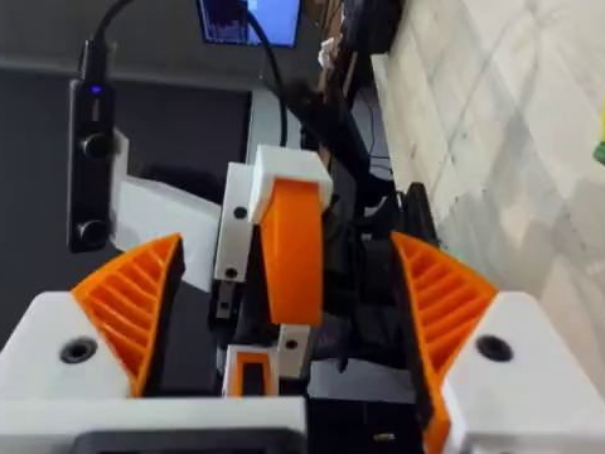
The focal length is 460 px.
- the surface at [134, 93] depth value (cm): 343
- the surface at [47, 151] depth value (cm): 281
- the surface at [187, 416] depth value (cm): 11
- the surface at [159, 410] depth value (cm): 11
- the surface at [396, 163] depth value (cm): 59
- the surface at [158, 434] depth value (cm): 11
